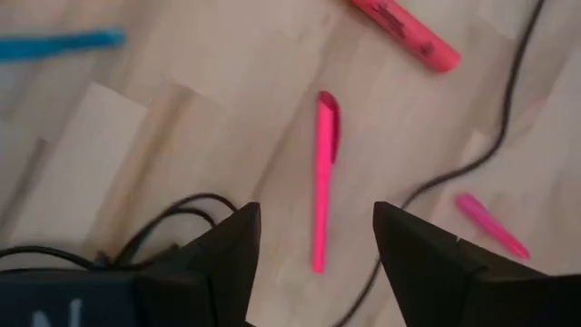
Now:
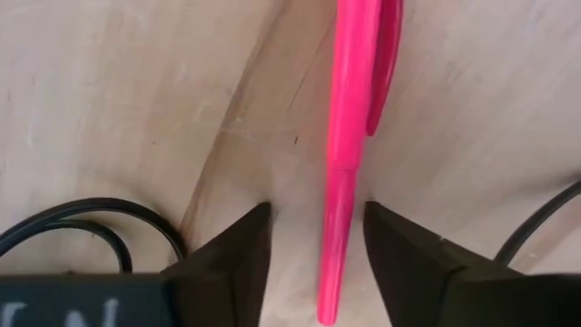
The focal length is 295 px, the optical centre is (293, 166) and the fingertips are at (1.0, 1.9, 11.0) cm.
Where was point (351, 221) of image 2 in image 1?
[328, 204]
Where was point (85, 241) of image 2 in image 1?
[191, 221]
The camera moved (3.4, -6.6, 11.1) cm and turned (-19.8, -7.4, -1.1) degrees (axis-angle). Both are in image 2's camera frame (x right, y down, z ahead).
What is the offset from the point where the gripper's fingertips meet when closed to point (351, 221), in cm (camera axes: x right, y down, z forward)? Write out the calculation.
Match in image 1: (328, 204)
Lens distortion: small
With the camera's turn undone = (328, 204) rotated by (19.8, 7.4, 1.1) degrees = (369, 101)
Shift in y = 101 - 221 = -120 px
Pixels from centre = 101 - 166 = -65 px
Depth = (focal length * move down - pixels from centre * move ahead) / shift = (295 * (-6.6) - (-65) * 11.1) / (-120) = (-1947 - (-721.5)) / (-120) = -1225.5 / (-120) = 10.2 cm
Right of the camera = (x - centre x) * depth / focal length = (351 - 293) * 10.2 / 295 = 2.0 cm
Down from the camera = (y - centre y) * depth / focal length = (221 - 166) * 10.2 / 295 = 1.9 cm
From the fingertips = (right, down, depth) - fingertips = (2.0, 1.9, 10.2) - (1.0, 1.9, 11.0) = (1.0, 0.0, -0.8) cm
If I closed now, would that point be between the fingertips? yes
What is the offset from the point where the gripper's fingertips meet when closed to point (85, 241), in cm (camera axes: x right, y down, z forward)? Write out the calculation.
Match in image 1: (191, 221)
Lens distortion: small
With the camera's turn undone = (191, 221) rotated by (19.8, 7.4, 1.1) degrees = (233, 116)
Shift in x = 233 - 85 = 148 px
Pixels from centre = 233 - 293 = -60 px
Depth = (focal length * move right - pixels from centre * move ahead) / shift = (295 * 3.4 - (-60) * 11.1) / 148 = (1003 - (-666)) / 148 = 1669 / 148 = 11.3 cm
Right of the camera = (x - centre x) * depth / focal length = (85 - 293) * 11.3 / 295 = -8.0 cm
Down from the camera = (y - centre y) * depth / focal length = (241 - 166) * 11.3 / 295 = 2.9 cm
From the fingertips = (right, down, depth) - fingertips = (-8.0, 2.9, 11.3) - (1.0, 1.9, 11.0) = (-9.0, 1.0, 0.3) cm
If I closed now, would that point be between the fingertips? no
